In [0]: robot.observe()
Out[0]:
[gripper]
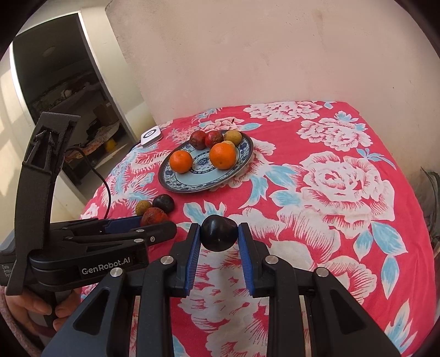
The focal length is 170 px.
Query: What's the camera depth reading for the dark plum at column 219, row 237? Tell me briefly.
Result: Around 10.9 cm.
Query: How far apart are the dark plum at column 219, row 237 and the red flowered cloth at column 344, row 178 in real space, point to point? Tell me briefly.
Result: Roughly 15.5 cm.
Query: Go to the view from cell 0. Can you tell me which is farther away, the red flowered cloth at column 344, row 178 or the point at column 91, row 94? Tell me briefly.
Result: The point at column 91, row 94 is further away.
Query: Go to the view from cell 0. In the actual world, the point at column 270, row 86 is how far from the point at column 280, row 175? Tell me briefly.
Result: Looks like 26.6 cm.
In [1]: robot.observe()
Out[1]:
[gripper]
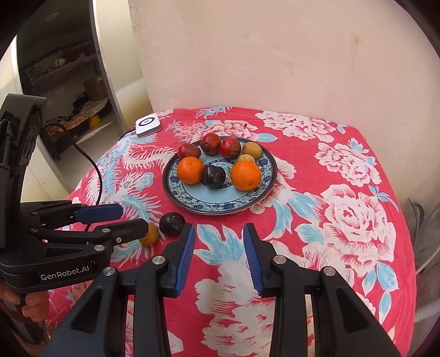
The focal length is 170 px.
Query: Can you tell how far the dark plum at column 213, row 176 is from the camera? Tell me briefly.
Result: The dark plum at column 213, row 176 sits about 19.3 cm away.
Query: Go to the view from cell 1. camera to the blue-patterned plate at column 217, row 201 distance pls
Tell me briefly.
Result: Around 19.1 cm.
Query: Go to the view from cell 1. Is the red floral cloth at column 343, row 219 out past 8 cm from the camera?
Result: Yes
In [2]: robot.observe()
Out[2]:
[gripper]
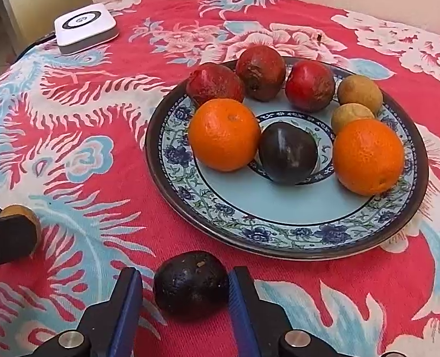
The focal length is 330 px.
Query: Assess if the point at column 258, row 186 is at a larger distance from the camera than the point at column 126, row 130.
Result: No
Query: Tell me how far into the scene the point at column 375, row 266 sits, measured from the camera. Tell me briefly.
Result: 12.9 cm, roughly.
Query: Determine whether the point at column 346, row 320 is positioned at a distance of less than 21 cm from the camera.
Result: Yes
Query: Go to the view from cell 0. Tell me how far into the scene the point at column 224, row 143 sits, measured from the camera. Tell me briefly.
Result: That's 21.4 cm.
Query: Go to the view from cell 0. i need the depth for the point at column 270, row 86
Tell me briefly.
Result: 33.5 cm, roughly.
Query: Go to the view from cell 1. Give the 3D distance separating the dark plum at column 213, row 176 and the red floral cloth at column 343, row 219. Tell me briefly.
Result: They're about 16.2 cm apart.
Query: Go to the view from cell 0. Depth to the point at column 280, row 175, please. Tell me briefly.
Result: 19.1 cm, roughly.
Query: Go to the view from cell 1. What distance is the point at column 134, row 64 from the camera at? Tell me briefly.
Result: It's 111.2 cm away.
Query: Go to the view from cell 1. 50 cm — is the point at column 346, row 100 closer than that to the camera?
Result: Yes
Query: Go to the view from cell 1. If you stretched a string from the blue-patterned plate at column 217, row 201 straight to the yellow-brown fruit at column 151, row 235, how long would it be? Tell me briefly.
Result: ~8.2 cm
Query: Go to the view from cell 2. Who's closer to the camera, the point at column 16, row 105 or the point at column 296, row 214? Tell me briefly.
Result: The point at column 296, row 214 is closer.
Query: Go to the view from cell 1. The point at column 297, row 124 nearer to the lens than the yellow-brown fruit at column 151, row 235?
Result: No
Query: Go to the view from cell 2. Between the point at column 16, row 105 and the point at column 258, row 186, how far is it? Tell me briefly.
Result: About 19.8 cm, straight-line.
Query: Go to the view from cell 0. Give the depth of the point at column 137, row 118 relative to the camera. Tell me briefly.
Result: It's about 138.2 cm away.
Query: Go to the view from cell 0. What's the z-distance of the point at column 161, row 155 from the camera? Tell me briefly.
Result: Approximately 31.8 cm.
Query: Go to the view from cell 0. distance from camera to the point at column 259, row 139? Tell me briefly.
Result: Looks like 26.1 cm.
